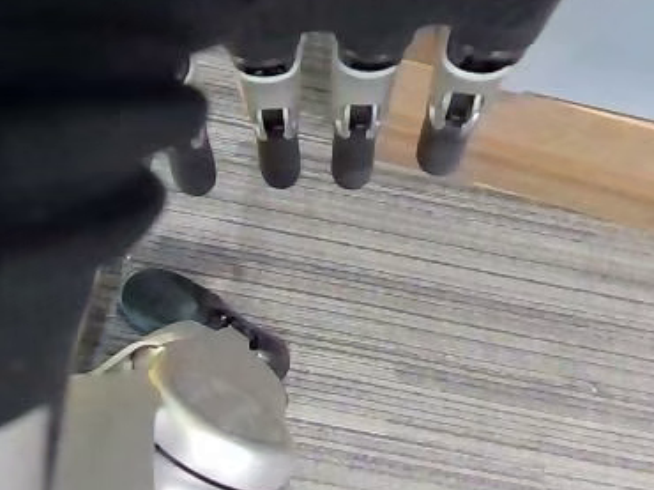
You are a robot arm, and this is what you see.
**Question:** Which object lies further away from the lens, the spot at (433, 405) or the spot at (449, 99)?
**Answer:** The spot at (433, 405)

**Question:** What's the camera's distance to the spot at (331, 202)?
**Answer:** Around 0.671 m

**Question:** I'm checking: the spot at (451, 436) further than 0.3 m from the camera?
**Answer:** Yes

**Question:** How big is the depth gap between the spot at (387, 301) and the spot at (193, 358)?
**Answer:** Around 0.387 m

